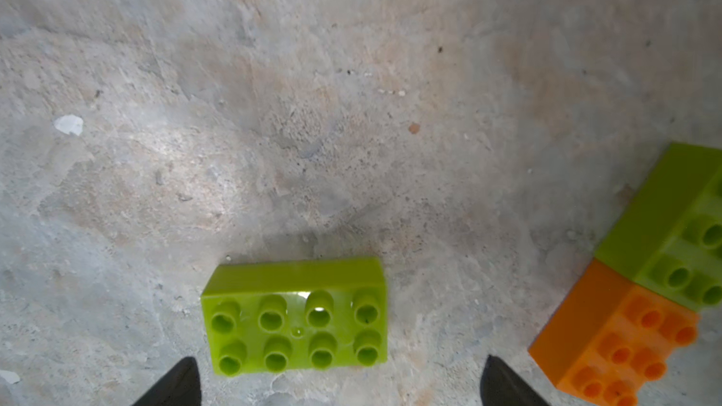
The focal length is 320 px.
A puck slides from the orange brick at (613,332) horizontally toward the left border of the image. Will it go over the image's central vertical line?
yes
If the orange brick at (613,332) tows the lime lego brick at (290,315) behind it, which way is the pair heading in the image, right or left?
right
